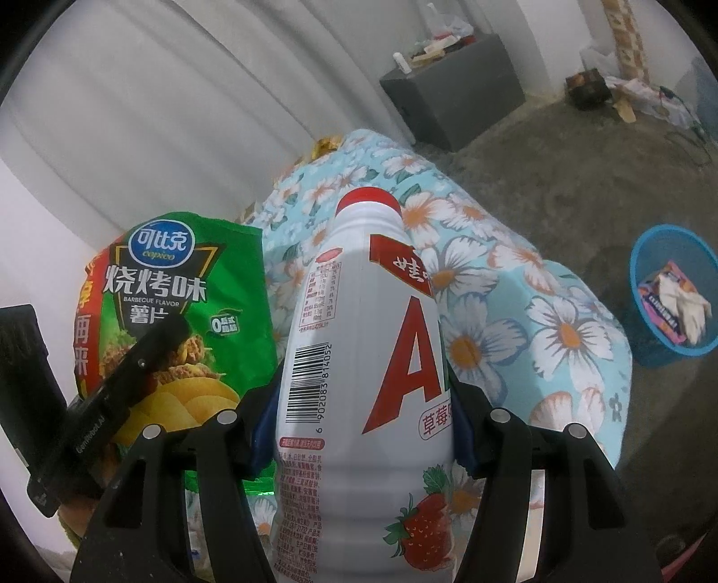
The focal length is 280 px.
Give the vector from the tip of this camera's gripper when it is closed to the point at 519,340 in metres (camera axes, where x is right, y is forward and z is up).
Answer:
(0.087, 0.012, 0.010)

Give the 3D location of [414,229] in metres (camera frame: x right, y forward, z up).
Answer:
(0.042, 0.236, 0.058)

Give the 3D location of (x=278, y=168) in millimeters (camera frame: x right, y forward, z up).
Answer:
(-389, 1076, 555)

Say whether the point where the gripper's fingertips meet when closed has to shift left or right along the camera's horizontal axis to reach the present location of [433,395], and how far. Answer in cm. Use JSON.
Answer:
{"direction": "right", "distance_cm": 2.0}

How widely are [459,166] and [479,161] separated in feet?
0.296

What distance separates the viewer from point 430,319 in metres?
0.101

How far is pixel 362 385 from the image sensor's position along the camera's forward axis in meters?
0.079

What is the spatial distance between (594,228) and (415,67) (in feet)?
2.986

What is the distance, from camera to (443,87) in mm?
832

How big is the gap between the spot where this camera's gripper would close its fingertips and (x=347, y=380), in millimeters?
51

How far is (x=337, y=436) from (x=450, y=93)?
1.212m

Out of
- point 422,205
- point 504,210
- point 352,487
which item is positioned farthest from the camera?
point 504,210

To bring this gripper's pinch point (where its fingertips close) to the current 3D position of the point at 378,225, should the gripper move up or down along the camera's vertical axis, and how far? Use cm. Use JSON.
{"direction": "up", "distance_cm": 7.0}

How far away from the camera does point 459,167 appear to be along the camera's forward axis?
99.5 centimetres

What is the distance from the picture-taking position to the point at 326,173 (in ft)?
1.369

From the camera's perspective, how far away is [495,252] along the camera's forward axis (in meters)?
0.181

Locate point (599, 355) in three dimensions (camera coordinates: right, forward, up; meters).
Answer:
(0.142, 0.122, -0.037)

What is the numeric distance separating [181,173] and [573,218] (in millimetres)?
1481

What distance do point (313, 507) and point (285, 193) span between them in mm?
494

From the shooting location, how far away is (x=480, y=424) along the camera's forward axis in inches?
2.97

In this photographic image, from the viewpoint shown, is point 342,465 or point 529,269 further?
point 529,269

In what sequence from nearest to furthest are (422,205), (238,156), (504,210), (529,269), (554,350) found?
(554,350), (529,269), (422,205), (504,210), (238,156)

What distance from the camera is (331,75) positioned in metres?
0.866

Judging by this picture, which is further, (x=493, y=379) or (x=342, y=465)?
(x=493, y=379)

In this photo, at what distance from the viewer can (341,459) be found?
67 millimetres

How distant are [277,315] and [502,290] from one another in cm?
22.8

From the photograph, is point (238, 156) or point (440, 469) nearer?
point (440, 469)
